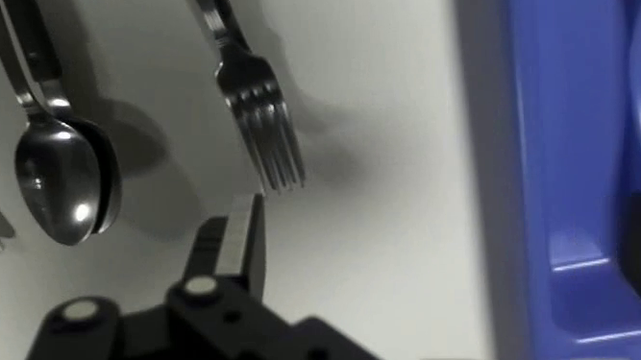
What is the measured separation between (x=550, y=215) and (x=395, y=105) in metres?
0.103

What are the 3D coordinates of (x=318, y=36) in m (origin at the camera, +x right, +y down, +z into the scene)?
(-0.001, -0.066, 0.298)

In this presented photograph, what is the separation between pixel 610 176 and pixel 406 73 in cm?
11.9

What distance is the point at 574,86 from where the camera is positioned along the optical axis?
0.310m

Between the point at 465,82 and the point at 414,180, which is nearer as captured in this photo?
the point at 465,82

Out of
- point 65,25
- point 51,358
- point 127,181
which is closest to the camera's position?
point 51,358

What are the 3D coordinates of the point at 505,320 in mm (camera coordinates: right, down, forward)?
(106, 80, 384)

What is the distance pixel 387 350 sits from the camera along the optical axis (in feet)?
1.292

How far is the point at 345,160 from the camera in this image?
331 mm

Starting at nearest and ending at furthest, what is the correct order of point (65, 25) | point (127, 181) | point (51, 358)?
point (51, 358) → point (65, 25) → point (127, 181)

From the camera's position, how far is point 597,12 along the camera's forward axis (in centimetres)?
29.1

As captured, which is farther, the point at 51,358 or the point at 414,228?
the point at 414,228

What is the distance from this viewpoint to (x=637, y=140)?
30.4 centimetres

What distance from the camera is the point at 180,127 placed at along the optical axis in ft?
1.050

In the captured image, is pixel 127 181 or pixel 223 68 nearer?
pixel 223 68

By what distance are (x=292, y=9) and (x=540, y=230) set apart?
0.152 meters

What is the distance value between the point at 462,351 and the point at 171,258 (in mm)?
179

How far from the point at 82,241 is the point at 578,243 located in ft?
0.835

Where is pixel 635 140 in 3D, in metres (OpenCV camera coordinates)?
(0.147, -0.019, 0.307)

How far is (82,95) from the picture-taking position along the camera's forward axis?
0.311 meters

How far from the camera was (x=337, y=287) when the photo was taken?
1.215ft

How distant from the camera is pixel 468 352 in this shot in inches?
15.59

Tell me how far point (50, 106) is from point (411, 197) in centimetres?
18.3
